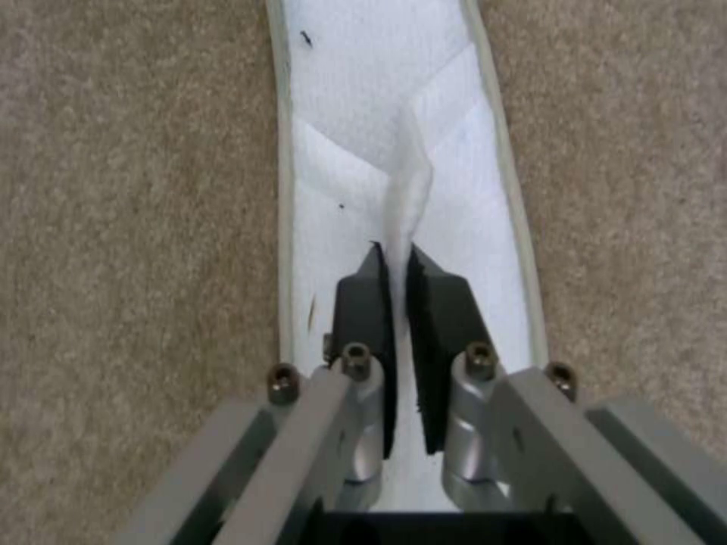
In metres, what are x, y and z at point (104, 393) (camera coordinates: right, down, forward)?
(-0.125, 0.045, 0.172)

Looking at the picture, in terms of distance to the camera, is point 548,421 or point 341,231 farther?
point 341,231

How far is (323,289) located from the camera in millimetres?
170

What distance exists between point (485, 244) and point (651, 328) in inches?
3.15

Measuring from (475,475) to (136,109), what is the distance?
185mm

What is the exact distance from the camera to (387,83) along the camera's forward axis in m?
0.169

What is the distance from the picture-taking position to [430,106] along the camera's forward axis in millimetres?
168

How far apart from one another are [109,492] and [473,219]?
198mm

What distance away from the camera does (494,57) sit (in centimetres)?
16.7

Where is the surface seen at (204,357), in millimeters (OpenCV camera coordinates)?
(-76, 32, 171)

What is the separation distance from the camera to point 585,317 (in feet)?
0.541

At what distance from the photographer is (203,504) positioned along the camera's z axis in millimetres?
60

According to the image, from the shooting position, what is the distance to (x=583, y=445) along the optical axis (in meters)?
0.062

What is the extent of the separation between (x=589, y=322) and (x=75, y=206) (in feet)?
0.799

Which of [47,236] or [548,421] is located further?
[47,236]

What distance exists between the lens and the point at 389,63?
169mm

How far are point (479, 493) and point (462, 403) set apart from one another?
2.0 cm

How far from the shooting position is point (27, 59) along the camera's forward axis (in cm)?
17.3

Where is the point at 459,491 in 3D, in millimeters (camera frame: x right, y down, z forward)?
(25, 44, 96)

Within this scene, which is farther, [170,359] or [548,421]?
[170,359]

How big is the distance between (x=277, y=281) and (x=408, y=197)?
68 millimetres
